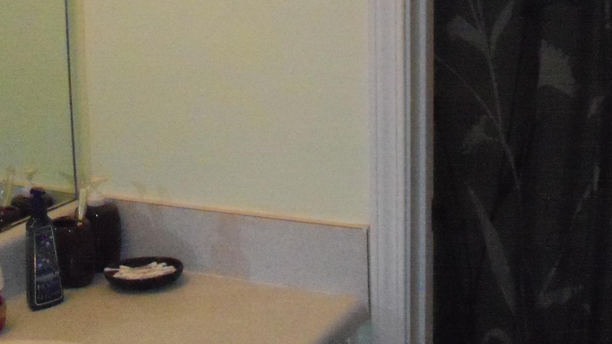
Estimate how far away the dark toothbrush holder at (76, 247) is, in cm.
179.7
